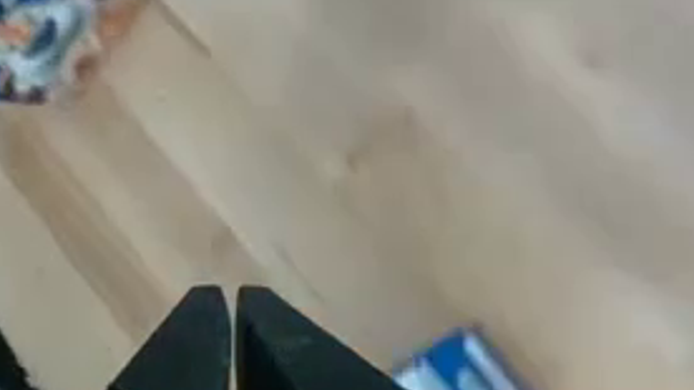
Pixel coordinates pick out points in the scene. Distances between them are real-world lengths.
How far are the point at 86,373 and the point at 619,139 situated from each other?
0.252m

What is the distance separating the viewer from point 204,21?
1.146ft

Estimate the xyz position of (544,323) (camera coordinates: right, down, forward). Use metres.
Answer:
(0.065, 0.044, 0.302)

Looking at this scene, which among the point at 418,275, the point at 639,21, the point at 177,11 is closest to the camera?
the point at 639,21

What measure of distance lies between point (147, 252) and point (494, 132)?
6.30 inches

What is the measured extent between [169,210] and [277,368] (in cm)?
28.7

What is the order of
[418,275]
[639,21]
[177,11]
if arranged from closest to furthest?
1. [639,21]
2. [418,275]
3. [177,11]

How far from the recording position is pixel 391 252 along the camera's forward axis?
0.322m

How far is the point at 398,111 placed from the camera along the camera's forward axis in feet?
1.046

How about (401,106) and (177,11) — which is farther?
(177,11)

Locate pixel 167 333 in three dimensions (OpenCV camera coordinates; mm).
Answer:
(-20, 15, 87)

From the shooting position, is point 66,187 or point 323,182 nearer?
point 323,182

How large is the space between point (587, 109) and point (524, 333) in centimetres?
7.9

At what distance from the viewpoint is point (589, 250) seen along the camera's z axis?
0.296m

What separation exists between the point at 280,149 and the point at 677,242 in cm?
14.3

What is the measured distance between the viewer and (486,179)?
12.10 inches

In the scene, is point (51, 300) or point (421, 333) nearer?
point (421, 333)

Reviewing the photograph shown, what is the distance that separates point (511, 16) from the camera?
0.302 m

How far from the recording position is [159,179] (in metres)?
0.361

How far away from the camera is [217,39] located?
34.7cm

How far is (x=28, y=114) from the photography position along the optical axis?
389 millimetres

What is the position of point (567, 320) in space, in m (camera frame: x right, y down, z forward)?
(0.072, 0.042, 0.299)

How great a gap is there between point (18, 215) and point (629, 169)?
0.906ft
